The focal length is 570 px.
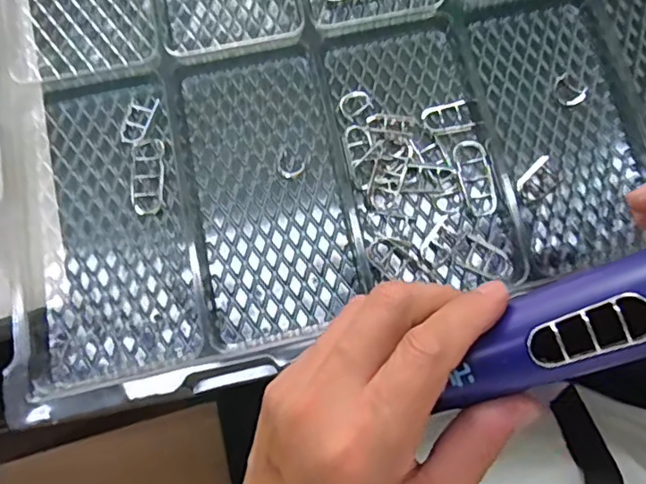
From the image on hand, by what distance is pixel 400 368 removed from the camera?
21.8 centimetres

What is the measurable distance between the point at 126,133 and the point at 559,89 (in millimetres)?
311

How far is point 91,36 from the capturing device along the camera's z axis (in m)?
0.410

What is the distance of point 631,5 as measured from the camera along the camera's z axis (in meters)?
0.402

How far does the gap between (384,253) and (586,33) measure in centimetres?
22.4

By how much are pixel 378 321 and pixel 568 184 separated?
0.759ft

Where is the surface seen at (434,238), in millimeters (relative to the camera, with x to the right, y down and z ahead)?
(76, -5, 388)

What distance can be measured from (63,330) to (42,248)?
55 mm

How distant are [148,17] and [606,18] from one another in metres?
0.342

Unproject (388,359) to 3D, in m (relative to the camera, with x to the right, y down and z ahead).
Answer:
(0.025, 0.042, 0.223)

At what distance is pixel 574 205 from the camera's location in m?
0.389

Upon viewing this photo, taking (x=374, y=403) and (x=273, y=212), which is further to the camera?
(x=273, y=212)

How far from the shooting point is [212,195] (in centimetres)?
39.3

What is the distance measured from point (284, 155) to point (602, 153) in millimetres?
226

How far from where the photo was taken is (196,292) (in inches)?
15.15

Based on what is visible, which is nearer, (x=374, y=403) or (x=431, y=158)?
(x=374, y=403)

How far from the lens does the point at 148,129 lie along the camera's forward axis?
1.296 feet

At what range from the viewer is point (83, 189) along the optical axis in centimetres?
39.3

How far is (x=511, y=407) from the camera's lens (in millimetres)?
242

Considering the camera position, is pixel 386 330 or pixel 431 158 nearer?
pixel 386 330

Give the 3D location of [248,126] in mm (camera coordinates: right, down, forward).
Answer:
(-53, -84, 398)
